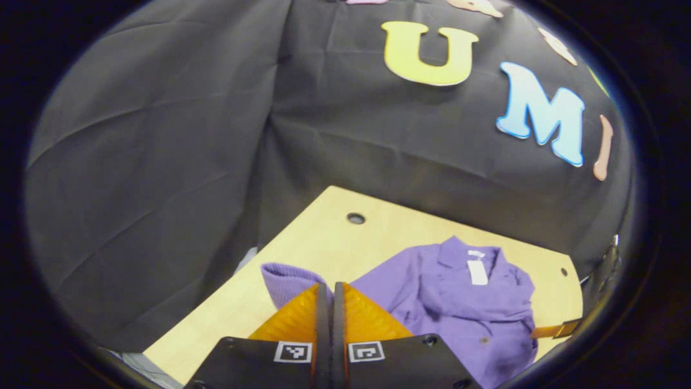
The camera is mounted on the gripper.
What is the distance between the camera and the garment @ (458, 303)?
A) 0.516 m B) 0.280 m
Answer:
B
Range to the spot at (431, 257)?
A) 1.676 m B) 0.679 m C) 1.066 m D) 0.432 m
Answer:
D
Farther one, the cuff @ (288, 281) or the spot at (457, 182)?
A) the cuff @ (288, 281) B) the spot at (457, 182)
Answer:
B
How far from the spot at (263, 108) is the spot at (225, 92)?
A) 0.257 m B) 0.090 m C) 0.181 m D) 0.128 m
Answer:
A
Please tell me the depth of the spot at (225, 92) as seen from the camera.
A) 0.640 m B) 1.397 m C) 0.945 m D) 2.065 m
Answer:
A
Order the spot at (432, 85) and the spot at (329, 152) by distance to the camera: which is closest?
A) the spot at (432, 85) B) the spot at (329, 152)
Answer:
A
